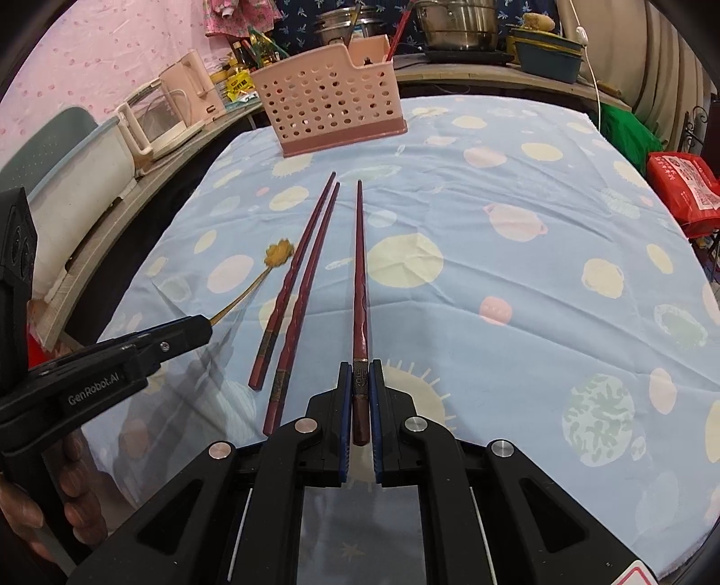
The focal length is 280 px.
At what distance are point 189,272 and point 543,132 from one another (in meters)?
0.470

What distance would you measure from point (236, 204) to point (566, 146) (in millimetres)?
428

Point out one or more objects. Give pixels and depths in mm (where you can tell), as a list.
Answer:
- bench (525, 77)
- pink perforated caddy (329, 108): 297 mm

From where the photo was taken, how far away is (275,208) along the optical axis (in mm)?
273

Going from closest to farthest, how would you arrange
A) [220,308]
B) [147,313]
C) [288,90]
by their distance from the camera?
[220,308], [147,313], [288,90]

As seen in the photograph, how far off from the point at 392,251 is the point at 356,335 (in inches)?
3.03

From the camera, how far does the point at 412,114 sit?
36.2 centimetres

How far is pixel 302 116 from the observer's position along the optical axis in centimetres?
30.9

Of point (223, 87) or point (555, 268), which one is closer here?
point (555, 268)

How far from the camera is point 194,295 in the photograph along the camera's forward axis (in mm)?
225

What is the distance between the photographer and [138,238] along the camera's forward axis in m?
0.588

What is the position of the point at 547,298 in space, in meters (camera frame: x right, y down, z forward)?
(0.113, -0.003, 0.143)

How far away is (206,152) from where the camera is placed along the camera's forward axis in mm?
582

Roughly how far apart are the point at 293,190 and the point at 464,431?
0.926 ft

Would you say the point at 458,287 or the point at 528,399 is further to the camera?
the point at 458,287

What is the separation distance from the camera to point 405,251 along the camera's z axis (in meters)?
0.191

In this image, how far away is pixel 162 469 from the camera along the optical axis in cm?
13.1

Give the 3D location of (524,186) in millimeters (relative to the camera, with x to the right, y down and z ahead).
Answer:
(147, -104, 205)
